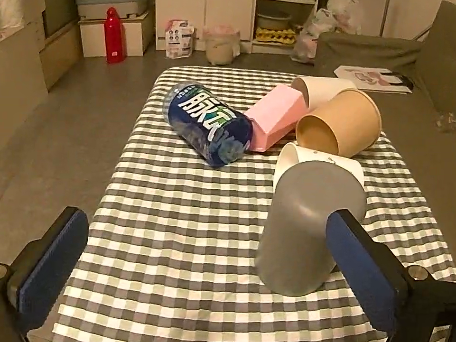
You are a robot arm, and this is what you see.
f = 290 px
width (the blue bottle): 6.4 centimetres.
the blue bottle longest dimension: 12.1 centimetres.
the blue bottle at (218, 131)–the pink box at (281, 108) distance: 10.9 centimetres.
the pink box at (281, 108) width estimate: 5.6 centimetres.
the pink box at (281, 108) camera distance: 37.2 centimetres.
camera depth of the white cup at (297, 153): 28.2 centimetres.
